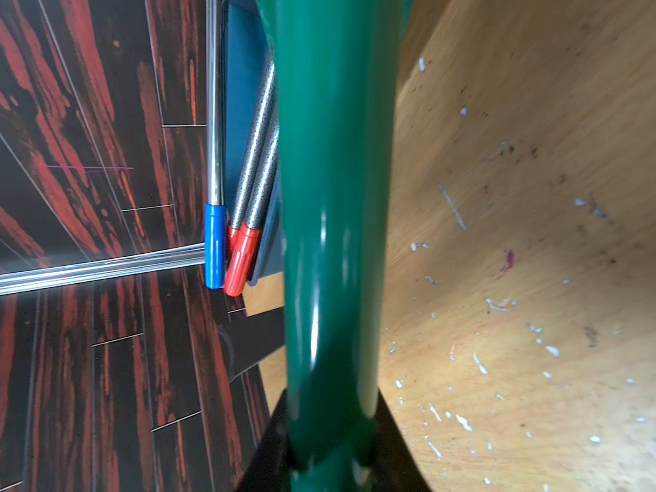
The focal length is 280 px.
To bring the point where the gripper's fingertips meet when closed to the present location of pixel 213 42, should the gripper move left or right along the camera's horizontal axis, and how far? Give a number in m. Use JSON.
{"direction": "left", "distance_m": 0.119}

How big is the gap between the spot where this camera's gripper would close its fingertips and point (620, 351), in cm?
12.1

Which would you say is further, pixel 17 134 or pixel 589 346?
pixel 17 134

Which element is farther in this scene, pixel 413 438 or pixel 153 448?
pixel 153 448

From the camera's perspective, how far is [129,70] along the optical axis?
42.1 cm

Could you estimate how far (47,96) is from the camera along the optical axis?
40.1cm

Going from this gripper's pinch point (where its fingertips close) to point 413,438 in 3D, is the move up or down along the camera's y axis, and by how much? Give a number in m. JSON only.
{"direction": "down", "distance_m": 0.098}

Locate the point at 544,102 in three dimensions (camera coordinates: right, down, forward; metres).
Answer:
(0.096, -0.059, 0.124)

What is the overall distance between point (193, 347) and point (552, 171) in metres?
0.884

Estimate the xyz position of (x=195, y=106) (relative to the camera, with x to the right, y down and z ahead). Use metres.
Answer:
(-0.252, -0.246, 0.512)

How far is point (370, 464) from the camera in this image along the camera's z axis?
6.3cm

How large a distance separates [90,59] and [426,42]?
479 mm

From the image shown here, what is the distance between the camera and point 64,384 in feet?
2.157

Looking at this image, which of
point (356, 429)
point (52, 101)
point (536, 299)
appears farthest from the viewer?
point (52, 101)

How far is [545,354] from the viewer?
13.7 centimetres

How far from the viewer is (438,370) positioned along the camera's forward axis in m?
0.198

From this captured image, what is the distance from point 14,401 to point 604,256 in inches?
40.36

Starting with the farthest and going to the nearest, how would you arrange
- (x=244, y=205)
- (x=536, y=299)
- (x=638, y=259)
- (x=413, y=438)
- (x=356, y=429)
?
(x=244, y=205) → (x=413, y=438) → (x=536, y=299) → (x=638, y=259) → (x=356, y=429)

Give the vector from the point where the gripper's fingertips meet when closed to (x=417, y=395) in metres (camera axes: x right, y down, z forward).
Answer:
(0.072, 0.061, 0.126)

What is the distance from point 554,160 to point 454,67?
7.4cm

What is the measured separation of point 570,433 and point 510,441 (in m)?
0.035

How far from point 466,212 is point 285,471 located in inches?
5.94

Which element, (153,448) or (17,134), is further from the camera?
(153,448)

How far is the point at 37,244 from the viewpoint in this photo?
2.087ft

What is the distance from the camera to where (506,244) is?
14.7cm

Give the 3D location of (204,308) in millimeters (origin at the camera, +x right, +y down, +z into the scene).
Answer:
(-388, 184, 855)

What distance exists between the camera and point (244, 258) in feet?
1.135
